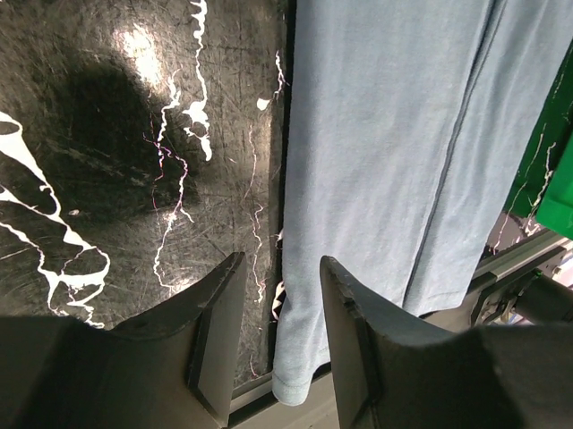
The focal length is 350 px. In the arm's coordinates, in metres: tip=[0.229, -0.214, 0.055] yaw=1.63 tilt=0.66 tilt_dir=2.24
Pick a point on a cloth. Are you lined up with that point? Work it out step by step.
Cloth: at (418, 96)
Where the gripper would land if lowered straight down: (237, 218)
Offset right in the image ≈ 0.114 m
Offset up in the image ≈ 0.054 m
Image right, in the arm's axes = (cos(yaw), sin(yaw)) = (cos(1.63), sin(1.63)) = (-0.059, 0.998)
Image up, in the arm's axes = (-sin(yaw), cos(yaw)) = (-0.998, -0.059)
Move = offset right × image right + offset up × image up = 0.114 × (-0.059, 0.998) + 0.054 × (-0.998, -0.059) = (-0.061, 0.111) m
Goal = tip + move = (0.229, -0.214) + (-0.061, 0.111) = (0.168, -0.103) m
Distance to move = √((-0.061)² + 0.111²) = 0.127 m
Lined up (within 0.02 m)? 0.127 ≥ 0.02, so no
